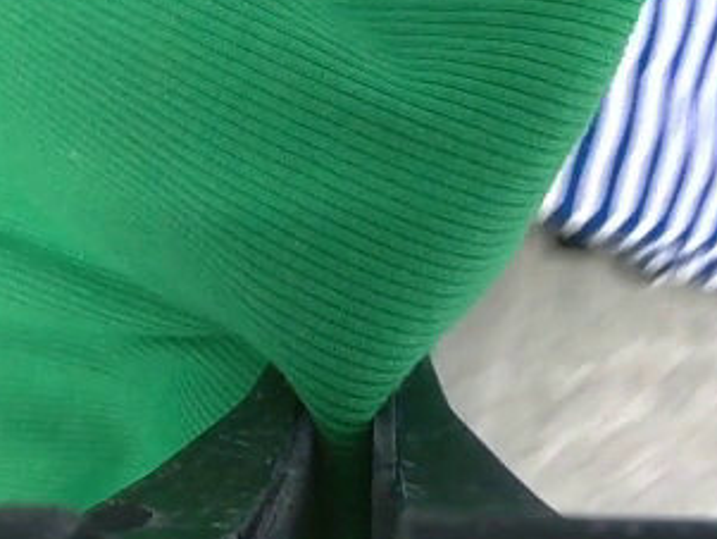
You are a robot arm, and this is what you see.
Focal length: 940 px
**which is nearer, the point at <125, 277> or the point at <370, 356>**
The point at <370, 356>.

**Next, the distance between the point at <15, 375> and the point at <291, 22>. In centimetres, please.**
8 cm.

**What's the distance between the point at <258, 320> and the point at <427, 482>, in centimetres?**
4 cm.

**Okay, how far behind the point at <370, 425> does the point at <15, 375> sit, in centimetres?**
5 cm.

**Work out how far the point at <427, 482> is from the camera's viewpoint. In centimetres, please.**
8 cm.

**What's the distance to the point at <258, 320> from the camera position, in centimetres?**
12 cm.

